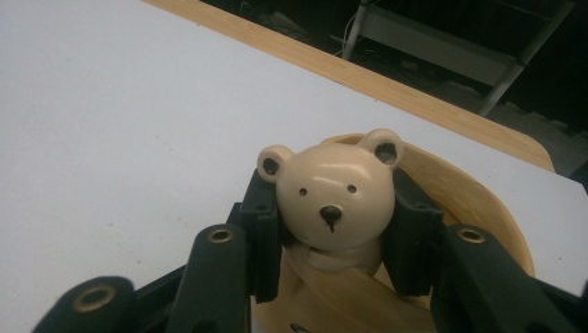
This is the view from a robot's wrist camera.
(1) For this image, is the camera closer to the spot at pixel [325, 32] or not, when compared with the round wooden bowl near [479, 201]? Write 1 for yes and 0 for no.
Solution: 0
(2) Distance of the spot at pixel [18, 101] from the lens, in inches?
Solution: 7.6 inches
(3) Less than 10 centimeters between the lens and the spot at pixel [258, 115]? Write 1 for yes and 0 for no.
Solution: 0
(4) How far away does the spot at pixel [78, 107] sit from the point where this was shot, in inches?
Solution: 7.9 inches
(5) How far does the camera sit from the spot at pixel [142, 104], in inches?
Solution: 8.5 inches
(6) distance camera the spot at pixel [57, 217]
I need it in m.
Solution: 0.147 meters
